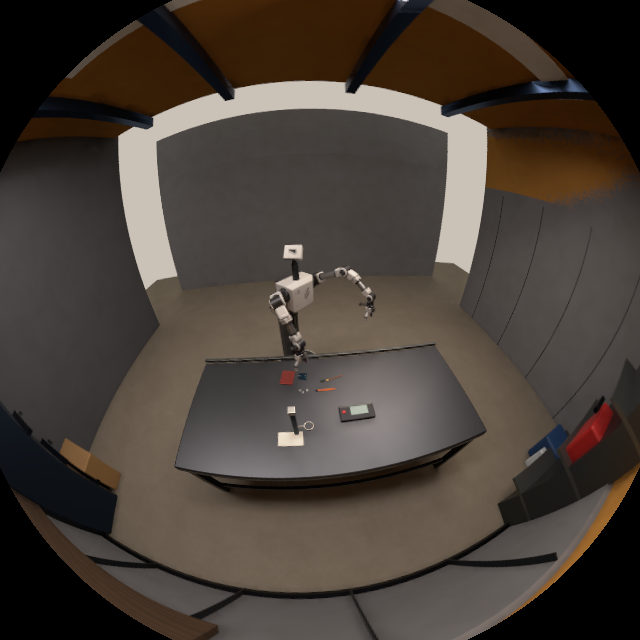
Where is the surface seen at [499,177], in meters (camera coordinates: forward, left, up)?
(2.186, -3.200, 2.540)

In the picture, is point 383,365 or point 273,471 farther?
point 383,365

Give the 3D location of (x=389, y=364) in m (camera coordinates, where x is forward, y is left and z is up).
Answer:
(1.710, -0.590, -0.378)

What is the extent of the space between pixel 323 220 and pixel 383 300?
2.260 m

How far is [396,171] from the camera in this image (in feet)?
12.746

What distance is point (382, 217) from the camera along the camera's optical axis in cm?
454.3

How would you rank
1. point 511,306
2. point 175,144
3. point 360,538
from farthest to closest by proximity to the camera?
point 175,144
point 511,306
point 360,538

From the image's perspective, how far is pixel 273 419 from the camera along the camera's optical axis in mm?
1305

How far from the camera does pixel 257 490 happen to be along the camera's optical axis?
147.4cm

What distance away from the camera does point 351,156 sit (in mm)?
3670

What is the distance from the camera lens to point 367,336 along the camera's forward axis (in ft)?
11.032

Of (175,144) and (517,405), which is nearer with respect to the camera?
(517,405)

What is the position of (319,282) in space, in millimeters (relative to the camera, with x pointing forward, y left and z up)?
(1984, 5, 354)

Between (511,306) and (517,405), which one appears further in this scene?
(511,306)

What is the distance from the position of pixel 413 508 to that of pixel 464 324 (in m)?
3.484

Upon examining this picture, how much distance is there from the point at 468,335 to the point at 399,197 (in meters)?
3.479

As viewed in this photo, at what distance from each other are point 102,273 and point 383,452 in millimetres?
4193

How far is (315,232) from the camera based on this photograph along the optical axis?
4.653 meters

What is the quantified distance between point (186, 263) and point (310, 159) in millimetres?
3957

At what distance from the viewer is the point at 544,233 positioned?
5.459 ft

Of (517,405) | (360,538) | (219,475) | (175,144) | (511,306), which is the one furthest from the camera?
(175,144)

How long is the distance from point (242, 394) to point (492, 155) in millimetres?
5239

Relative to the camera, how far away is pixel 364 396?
1456mm
